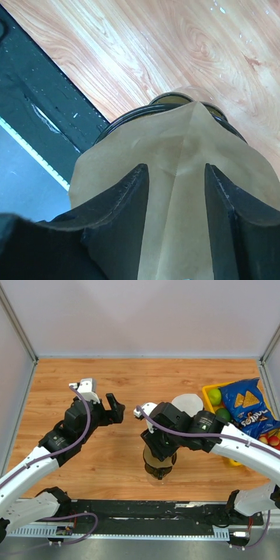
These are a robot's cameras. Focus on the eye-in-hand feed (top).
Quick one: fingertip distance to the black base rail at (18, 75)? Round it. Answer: From the fingertips, the distance to the black base rail at (18, 75) comes to 31cm.
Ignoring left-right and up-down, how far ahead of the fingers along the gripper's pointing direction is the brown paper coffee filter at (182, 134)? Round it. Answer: Only counting the approach direction, the brown paper coffee filter at (182, 134) is forward of the fingertip plane by 1cm.
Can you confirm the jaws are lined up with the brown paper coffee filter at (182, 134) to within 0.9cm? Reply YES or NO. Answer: NO.
